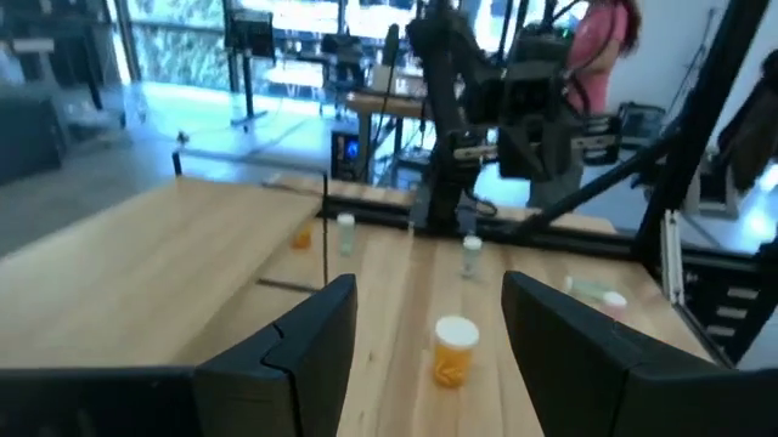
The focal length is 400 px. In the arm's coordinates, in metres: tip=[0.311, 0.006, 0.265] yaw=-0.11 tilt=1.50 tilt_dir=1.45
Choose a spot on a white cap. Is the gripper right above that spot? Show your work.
White cap: at (457, 334)
Going straight down, the gripper lands: below the image
Error right in the image ≈ 0.076 m
Error up in the image ≈ 0.231 m
Image right, in the arm's axes = (cos(yaw), sin(yaw)) = (cos(-0.11), sin(-0.11)) = (0.994, -0.110)
Image up, in the arm's axes = (-sin(yaw), cos(yaw)) = (0.110, 0.994)
Move = error right × image right + error up × image up = 0.076 × (0.994, -0.110) + 0.231 × (0.110, 0.994) = (0.101, 0.221) m
Target = tip + move = (0.311, 0.006) + (0.101, 0.221) = (0.412, 0.227) m
Length of the move = √(0.101² + 0.221²) = 0.243 m
Lined up (within 0.02 m)? 0.243 ≥ 0.02, so no
